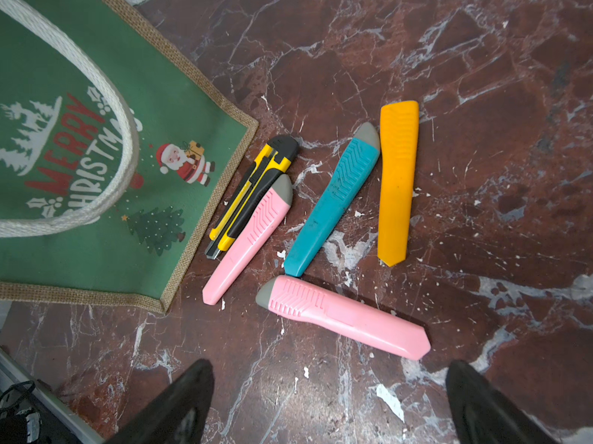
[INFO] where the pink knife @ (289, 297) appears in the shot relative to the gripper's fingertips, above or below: above
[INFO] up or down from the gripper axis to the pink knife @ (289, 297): down
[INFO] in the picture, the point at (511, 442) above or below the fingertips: below
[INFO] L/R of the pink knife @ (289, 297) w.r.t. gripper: left
